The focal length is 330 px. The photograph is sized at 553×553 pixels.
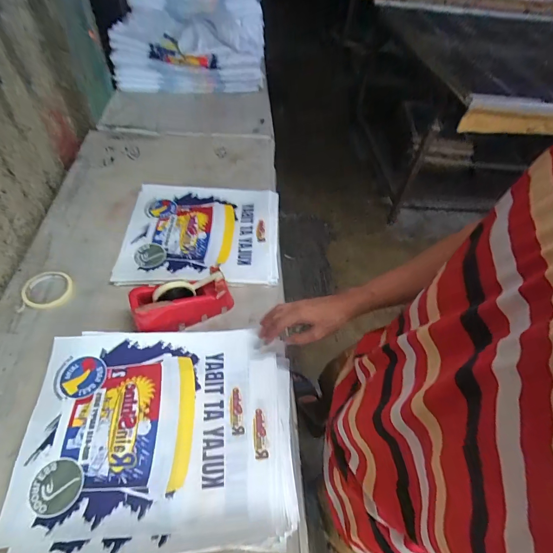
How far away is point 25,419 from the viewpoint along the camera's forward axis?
1.885 feet

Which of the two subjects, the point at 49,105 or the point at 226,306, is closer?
the point at 226,306

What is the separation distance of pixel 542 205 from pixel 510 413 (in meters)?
0.158

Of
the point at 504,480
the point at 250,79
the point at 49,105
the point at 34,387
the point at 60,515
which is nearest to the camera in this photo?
the point at 504,480

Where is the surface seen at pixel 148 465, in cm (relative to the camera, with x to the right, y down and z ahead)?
(-20.3, 30.1, 52.2)

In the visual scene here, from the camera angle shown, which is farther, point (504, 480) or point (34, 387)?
point (34, 387)

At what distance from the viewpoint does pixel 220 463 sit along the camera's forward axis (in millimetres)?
531

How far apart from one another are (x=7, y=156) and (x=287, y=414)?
3.093 ft

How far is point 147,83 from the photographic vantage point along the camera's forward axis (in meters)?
1.409

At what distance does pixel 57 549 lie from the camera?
45.1 centimetres

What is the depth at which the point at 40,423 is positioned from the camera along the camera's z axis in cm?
55.3

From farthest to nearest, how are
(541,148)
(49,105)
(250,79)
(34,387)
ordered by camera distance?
(541,148), (250,79), (49,105), (34,387)

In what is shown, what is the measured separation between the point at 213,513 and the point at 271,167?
0.975 meters

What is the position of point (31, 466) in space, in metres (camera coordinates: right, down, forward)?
(-0.380, 0.295, 0.510)

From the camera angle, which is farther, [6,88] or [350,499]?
[6,88]

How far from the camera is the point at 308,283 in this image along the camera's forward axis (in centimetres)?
165.6

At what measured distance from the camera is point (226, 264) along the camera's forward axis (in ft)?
2.630

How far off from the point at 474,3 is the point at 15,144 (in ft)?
8.630

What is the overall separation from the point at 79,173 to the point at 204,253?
534 millimetres

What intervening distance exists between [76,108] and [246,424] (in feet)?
4.203

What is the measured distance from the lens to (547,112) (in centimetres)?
128.7

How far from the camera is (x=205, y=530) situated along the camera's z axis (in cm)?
47.6

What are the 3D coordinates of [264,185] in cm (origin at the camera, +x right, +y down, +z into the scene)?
(-4.2, -31.8, 114.4)
